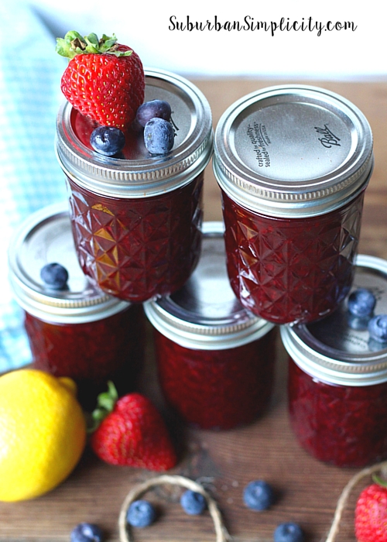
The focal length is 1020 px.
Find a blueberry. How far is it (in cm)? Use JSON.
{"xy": [159, 136], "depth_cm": 46.1}
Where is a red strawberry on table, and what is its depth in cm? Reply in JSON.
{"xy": [102, 78], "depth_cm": 45.5}
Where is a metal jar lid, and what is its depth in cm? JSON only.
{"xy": [293, 150], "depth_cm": 47.7}
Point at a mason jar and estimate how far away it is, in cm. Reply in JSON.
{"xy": [292, 199], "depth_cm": 45.3}
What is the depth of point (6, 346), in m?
0.617
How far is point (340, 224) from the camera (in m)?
0.469
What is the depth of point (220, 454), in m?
0.576
